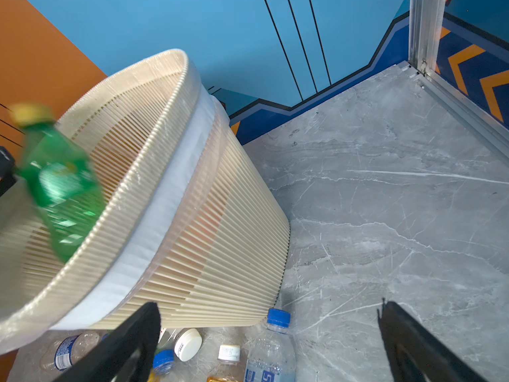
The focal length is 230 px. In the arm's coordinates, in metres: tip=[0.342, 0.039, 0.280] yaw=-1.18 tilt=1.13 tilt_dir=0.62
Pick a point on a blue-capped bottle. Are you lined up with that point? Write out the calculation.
Blue-capped bottle: at (271, 367)
Going straight down, the gripper lands at: (355, 340)
Offset right in the image ≈ -0.099 m
Offset up in the image ≈ -0.025 m
Image right, in the arm's axes = (cos(yaw), sin(yaw)) = (cos(-1.18), sin(-1.18)) = (0.381, -0.925)
Image up, in the arm's axes = (-sin(yaw), cos(yaw)) = (0.925, 0.381)
Move = offset right * image right + offset up * image up = -0.099 * (0.381, -0.925) + (-0.025) * (0.925, 0.381) = (-0.061, 0.082) m
Goal = tip + move = (0.342, 0.039) + (-0.061, 0.082) = (0.281, 0.121) m
Length of the move = sqrt((-0.061)^2 + 0.082^2) = 0.102 m
Lined up (within 0.02 m)? 0.102 >= 0.02, so no
